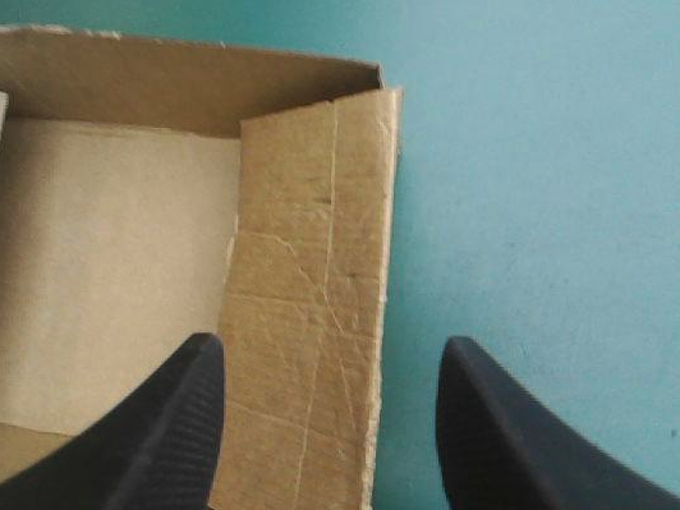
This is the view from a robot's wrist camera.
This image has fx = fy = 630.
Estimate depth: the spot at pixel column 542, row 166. ~13.1 inches.
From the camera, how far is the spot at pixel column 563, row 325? ~12.8 inches.
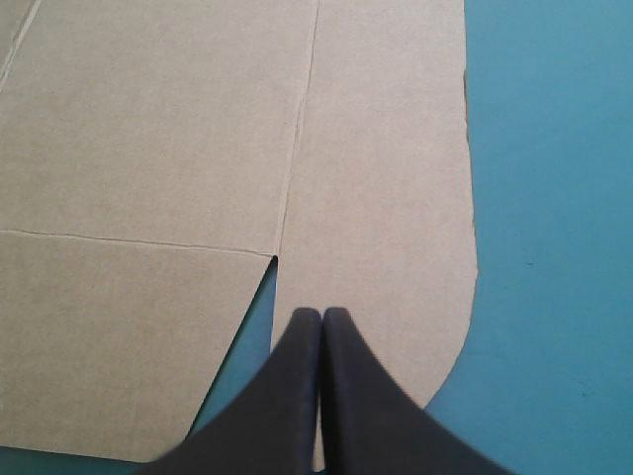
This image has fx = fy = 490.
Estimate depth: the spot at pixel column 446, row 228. ~9.9 inches.
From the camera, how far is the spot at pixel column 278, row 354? ~3.7 inches.
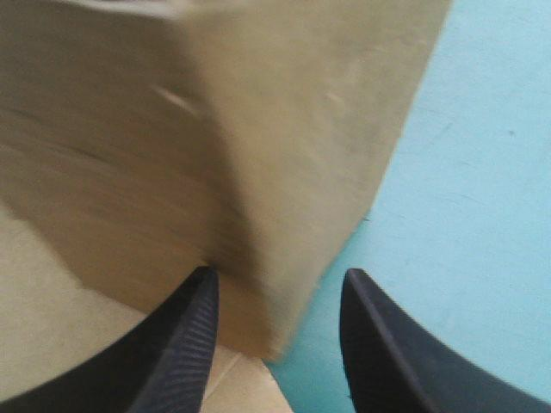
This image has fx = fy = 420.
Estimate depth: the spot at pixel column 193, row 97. ~2.8 inches.
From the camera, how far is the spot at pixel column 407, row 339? ~3.3 inches.
